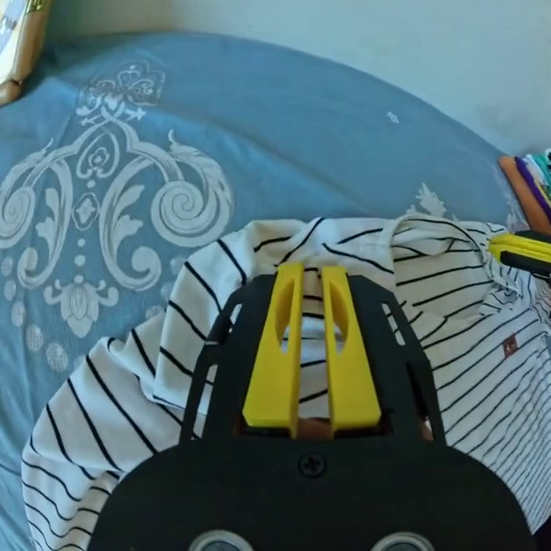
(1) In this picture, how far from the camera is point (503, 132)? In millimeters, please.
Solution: 598
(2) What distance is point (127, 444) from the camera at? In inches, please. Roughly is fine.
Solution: 6
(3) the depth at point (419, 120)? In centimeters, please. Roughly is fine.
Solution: 46
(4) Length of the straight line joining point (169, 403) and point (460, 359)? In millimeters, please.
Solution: 366
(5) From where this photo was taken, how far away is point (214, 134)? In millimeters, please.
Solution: 291
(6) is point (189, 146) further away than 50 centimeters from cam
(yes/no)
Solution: no
